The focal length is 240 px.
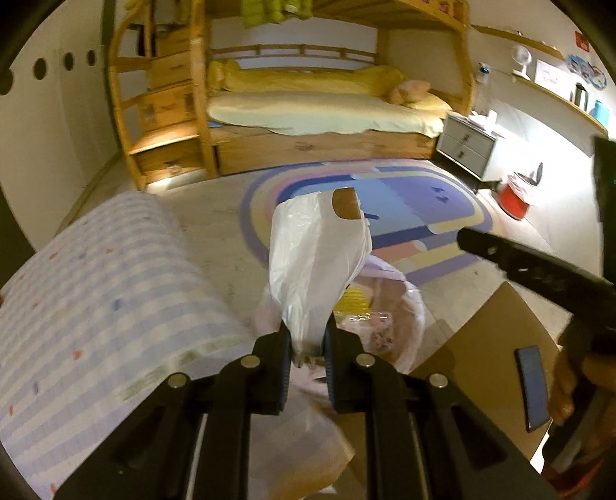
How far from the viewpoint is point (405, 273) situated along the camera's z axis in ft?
2.522

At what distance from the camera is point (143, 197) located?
0.330 meters

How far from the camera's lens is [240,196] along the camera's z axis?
3.452 feet

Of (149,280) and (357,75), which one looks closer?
(149,280)

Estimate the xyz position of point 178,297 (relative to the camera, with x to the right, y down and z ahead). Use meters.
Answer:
(-0.119, 0.035, 0.194)

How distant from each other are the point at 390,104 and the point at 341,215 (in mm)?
1980

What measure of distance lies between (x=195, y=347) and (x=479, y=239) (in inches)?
8.88

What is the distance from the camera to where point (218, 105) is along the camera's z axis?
3.061 feet

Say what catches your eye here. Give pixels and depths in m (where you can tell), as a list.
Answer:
- crumpled white plastic bag (316, 254): 0.116 m
- dark phone (533, 389)
- blue checked cloth (96, 300)

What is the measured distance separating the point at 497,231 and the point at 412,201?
539 mm

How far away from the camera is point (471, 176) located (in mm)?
1257

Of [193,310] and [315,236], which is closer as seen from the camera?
[315,236]

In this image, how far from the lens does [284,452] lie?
113 mm

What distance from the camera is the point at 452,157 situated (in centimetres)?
130.6

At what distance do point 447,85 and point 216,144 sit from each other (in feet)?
6.343

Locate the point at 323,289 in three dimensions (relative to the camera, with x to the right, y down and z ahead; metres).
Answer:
(0.007, 0.013, 0.109)

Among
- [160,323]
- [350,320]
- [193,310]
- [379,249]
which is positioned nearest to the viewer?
[160,323]

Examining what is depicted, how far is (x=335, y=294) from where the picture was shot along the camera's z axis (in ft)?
0.362
